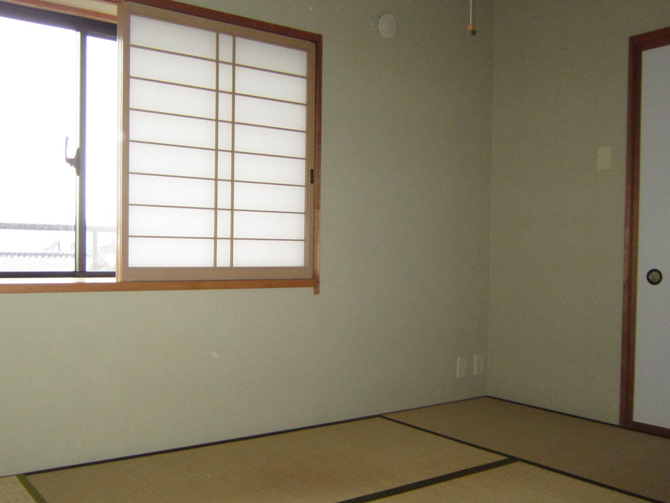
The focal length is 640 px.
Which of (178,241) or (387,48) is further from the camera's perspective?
(387,48)

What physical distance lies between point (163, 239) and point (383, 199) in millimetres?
1415

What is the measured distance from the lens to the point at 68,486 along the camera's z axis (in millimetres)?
2474

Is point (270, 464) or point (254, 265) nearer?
point (270, 464)

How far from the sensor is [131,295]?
9.53 ft

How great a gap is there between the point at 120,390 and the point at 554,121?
305 centimetres

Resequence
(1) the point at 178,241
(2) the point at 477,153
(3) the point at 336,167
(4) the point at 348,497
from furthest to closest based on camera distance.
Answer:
(2) the point at 477,153 → (3) the point at 336,167 → (1) the point at 178,241 → (4) the point at 348,497

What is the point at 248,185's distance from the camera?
333cm

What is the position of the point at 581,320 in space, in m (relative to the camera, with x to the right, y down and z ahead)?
(1.49, 0.42, 3.95)

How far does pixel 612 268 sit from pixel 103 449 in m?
2.95

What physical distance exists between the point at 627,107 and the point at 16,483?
3.66 meters

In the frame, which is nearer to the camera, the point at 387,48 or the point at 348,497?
the point at 348,497

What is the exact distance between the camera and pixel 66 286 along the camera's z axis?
8.91ft

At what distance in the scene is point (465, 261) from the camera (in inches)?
170

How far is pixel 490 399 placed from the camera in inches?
172

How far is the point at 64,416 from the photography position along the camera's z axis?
269cm

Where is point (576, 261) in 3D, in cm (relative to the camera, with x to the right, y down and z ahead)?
(147, 7, 399)

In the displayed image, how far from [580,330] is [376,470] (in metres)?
1.82

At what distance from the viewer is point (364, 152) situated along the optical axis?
378 cm

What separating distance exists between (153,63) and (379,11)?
149 cm

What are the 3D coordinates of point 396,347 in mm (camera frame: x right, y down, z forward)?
(375, 592, 3934)

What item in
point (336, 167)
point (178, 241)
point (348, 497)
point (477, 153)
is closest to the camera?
point (348, 497)

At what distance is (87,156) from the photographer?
3.00 meters
